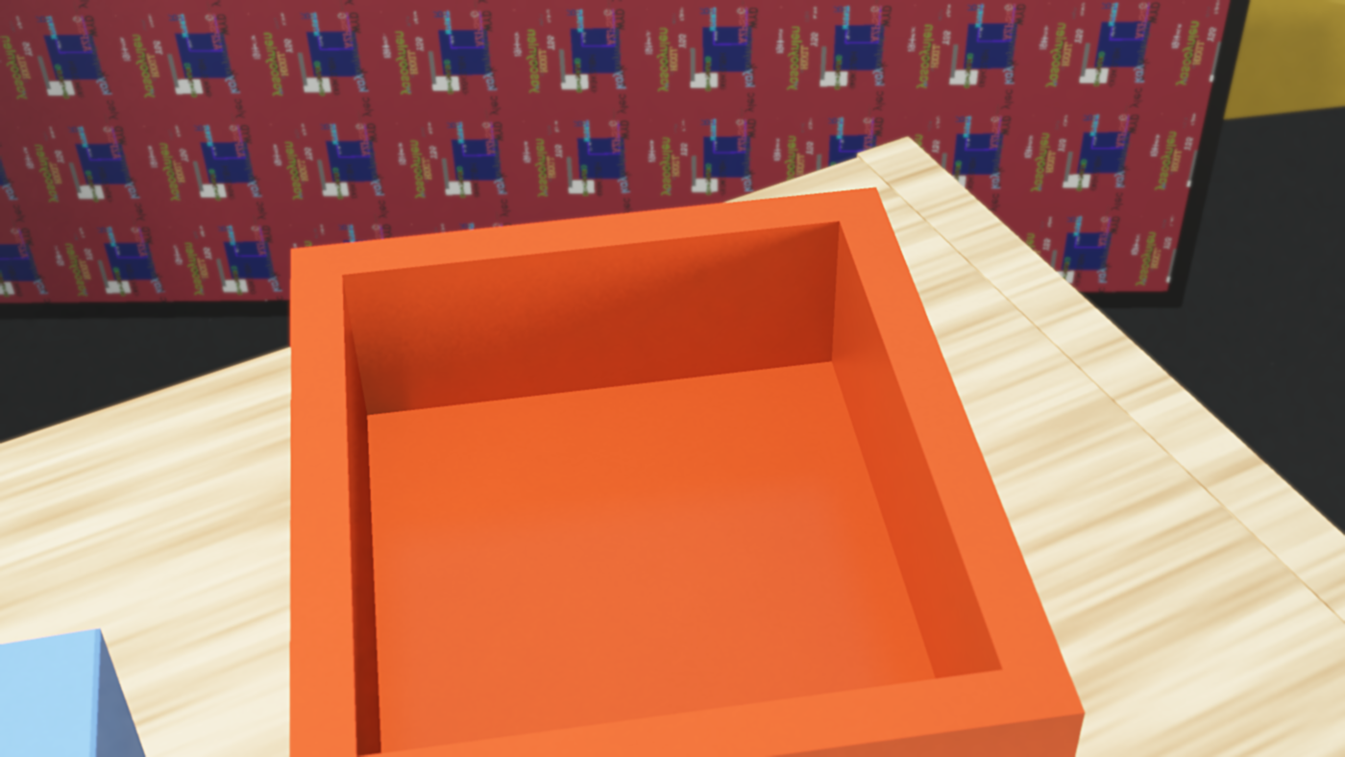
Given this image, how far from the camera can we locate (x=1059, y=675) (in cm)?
19.4

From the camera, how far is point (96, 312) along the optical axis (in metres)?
0.888

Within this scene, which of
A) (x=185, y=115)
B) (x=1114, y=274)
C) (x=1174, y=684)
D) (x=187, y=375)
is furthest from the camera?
(x=187, y=375)

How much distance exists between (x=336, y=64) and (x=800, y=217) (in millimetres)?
573

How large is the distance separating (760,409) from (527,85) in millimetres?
555

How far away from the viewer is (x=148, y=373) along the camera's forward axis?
1.048 metres

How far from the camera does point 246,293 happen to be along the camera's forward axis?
0.878m

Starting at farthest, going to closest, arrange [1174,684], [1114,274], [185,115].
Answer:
[1114,274] → [185,115] → [1174,684]

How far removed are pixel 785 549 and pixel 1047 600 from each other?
0.116 feet

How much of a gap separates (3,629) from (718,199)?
2.034 ft

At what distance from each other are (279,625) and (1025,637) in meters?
0.099

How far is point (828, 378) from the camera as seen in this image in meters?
0.269

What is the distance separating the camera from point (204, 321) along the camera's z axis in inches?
42.58

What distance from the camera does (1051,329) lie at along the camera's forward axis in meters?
0.280

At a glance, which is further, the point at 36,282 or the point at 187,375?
the point at 187,375

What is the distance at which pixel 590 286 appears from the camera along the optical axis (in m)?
0.255

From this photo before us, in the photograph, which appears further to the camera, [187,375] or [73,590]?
[187,375]

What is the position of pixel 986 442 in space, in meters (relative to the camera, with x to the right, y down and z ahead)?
(0.045, 0.009, 0.262)

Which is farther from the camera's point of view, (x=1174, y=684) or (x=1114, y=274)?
(x=1114, y=274)

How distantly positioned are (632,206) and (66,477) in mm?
593

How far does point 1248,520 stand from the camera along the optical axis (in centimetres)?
25.0

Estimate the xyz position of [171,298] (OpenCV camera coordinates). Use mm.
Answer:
(-243, -39, 881)

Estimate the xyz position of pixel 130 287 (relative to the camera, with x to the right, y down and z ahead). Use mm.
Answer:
(-262, -44, 876)
